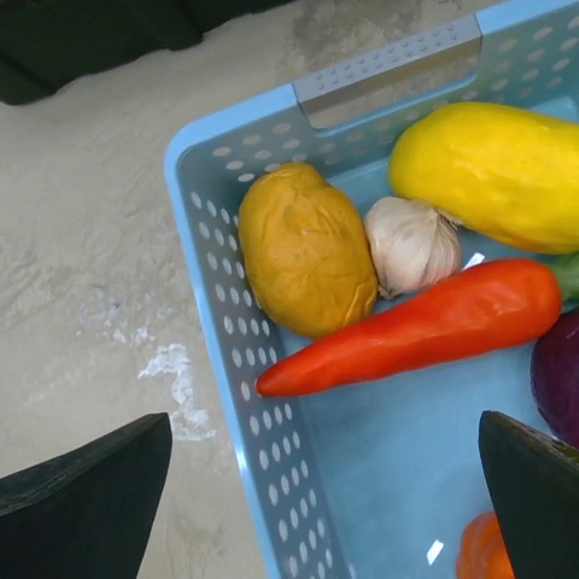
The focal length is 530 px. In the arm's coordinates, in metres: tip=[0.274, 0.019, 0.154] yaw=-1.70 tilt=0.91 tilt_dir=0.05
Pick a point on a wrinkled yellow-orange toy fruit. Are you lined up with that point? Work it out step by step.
Wrinkled yellow-orange toy fruit: at (311, 276)
Going straight down, the gripper lands at: (378, 402)
Error right in the image ≈ -0.024 m
Error up in the image ≈ 0.058 m
Image right, in the arm's axes = (cos(yaw), sin(yaw)) = (cos(-1.70), sin(-1.70)) = (-0.129, -0.992)
Image up, in the arm's axes = (-sin(yaw), cos(yaw)) = (0.992, -0.129)
Move = error right × image right + error up × image up = -0.024 × (-0.129, -0.992) + 0.058 × (0.992, -0.129) = (0.061, 0.016) m
New position = tip + move = (0.274, 0.019) + (0.061, 0.016) = (0.335, 0.035) m
Distance to move = √(0.061² + 0.016²) = 0.063 m
Lined up (within 0.02 m)? 0.063 ≥ 0.02, so no
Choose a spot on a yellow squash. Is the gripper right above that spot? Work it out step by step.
Yellow squash: at (545, 183)
Going straight down, the gripper lands at: (378, 402)
Error right in the image ≈ 0.079 m
Error up in the image ≈ 0.093 m
Image right, in the arm's axes = (cos(yaw), sin(yaw)) = (cos(-1.70), sin(-1.70)) = (-0.129, -0.992)
Image up, in the arm's axes = (-sin(yaw), cos(yaw)) = (0.992, -0.129)
Move = error right × image right + error up × image up = 0.079 × (-0.129, -0.992) + 0.093 × (0.992, -0.129) = (0.082, -0.090) m
New position = tip + move = (0.274, 0.019) + (0.082, -0.090) = (0.356, -0.071) m
Distance to move = √(0.082² + (-0.090)²) = 0.122 m
Lined up (within 0.02 m)? 0.122 ≥ 0.02, so no
